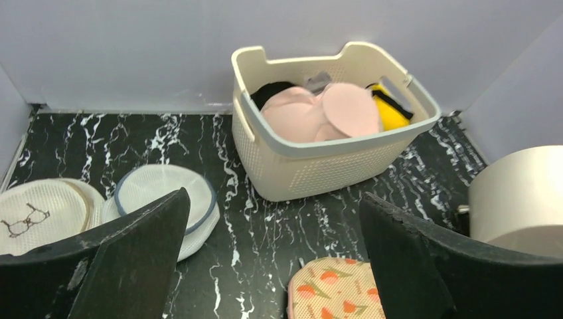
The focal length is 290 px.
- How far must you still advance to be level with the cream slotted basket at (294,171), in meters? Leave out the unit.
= 0.220
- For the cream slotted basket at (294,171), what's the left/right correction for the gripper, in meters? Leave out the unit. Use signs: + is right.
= 0.031
